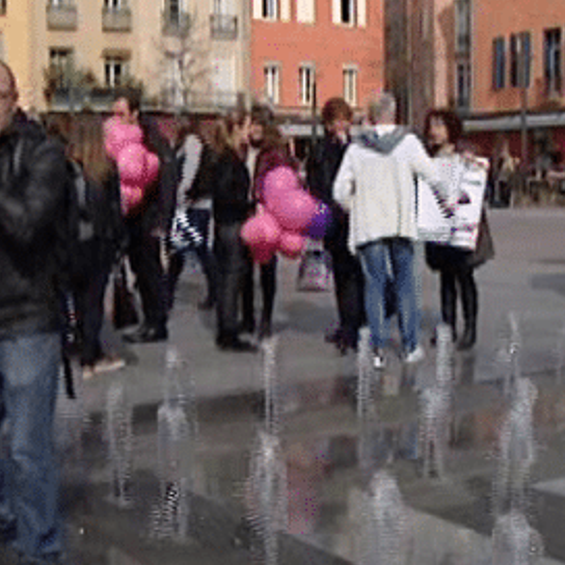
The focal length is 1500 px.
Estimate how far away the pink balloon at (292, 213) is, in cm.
1063.3
